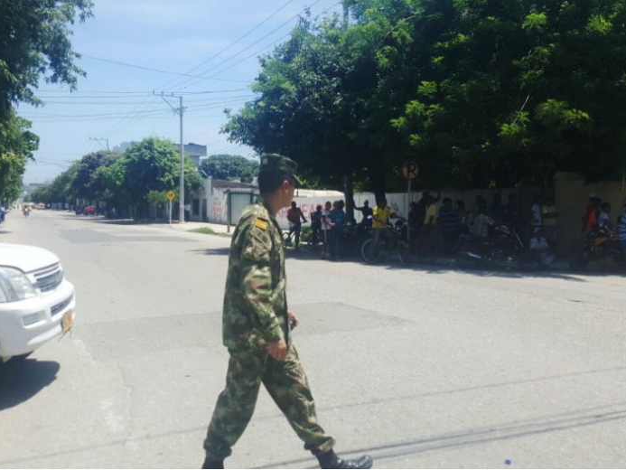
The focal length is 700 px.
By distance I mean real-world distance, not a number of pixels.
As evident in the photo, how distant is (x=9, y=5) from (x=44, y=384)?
8898 millimetres

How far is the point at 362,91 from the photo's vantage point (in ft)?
64.9

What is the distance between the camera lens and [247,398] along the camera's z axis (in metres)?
3.80

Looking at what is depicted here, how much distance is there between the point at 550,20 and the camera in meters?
16.1

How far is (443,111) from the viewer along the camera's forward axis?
1624cm

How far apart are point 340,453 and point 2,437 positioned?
2.34 metres

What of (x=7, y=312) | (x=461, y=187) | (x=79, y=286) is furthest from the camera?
(x=461, y=187)

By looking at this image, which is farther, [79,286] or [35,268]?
[79,286]

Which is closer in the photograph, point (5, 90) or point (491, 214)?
point (5, 90)

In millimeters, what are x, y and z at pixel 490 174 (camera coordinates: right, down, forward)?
(5658, -1910, 22454)

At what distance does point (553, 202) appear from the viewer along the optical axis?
61.7ft

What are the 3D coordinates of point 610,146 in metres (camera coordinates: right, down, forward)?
(6.96, -2.06, 16.58)

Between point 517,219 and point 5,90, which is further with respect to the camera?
point 517,219

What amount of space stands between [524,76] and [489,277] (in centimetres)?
447

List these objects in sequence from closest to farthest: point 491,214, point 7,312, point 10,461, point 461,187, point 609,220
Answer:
point 10,461
point 7,312
point 609,220
point 491,214
point 461,187

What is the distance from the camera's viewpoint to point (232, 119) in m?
21.9

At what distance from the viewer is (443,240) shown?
19040mm

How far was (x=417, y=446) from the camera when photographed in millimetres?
4688

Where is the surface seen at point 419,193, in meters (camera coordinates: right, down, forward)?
(3.87, -1.49, 25.61)

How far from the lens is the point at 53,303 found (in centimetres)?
592

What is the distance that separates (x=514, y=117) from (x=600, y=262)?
4.03 meters

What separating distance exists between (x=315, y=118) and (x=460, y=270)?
651cm

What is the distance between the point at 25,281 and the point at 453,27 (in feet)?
48.9
